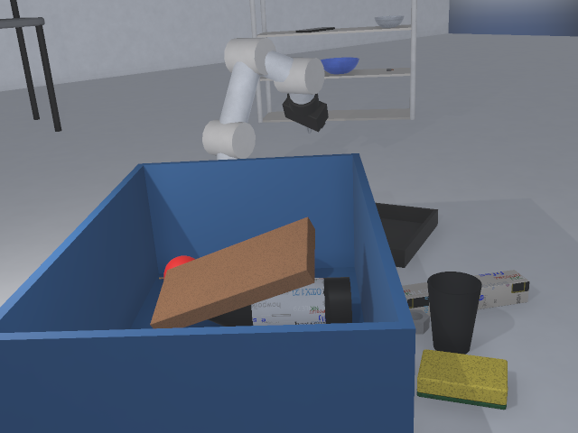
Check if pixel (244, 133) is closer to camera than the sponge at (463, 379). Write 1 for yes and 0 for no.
0
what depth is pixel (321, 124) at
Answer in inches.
60.4 inches
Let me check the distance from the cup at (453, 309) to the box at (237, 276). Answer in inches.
11.7 inches
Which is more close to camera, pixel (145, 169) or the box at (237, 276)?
the box at (237, 276)
